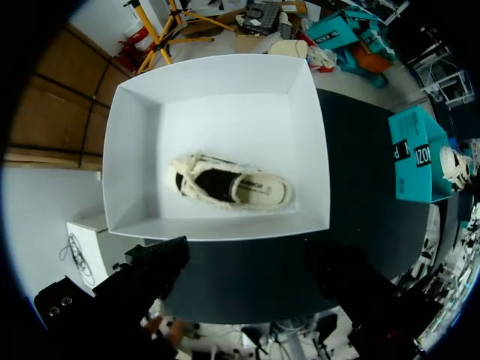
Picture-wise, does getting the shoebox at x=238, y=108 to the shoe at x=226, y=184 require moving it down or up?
down
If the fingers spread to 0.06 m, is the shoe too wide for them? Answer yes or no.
yes
